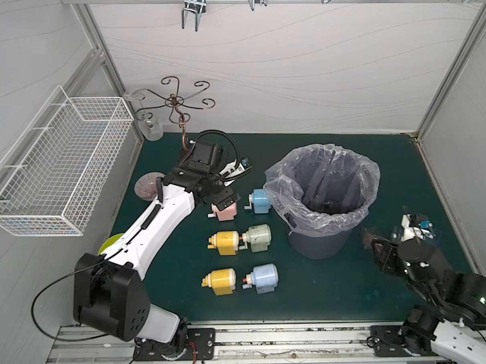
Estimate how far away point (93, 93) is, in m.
0.953
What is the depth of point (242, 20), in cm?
90.0
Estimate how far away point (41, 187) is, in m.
0.681
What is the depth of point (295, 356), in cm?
73.6
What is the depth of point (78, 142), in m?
0.777
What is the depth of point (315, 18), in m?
0.896
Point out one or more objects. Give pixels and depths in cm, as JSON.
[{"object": "green pencil sharpener", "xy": [259, 237], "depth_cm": 85.9}, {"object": "grey trash bin", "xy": [326, 247], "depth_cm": 90.0}, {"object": "yellow pencil sharpener front", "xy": [222, 281], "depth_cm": 77.4}, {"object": "bronze mug tree stand", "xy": [178, 104], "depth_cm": 88.9}, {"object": "white wire basket", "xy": [51, 182], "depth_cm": 69.6}, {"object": "clear plastic bin liner", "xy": [316, 189], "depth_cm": 87.6}]
